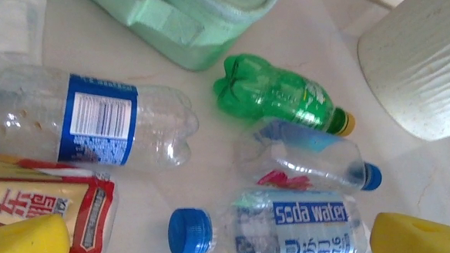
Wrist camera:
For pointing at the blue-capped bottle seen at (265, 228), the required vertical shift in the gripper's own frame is down.
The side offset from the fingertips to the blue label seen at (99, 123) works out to 2.8 in to the left.
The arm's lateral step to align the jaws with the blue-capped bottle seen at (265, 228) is 1.3 in to the right.
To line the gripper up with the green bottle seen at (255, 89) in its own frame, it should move 1.3 in to the right and 0.9 in down.
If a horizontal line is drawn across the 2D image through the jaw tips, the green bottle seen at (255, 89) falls above it.
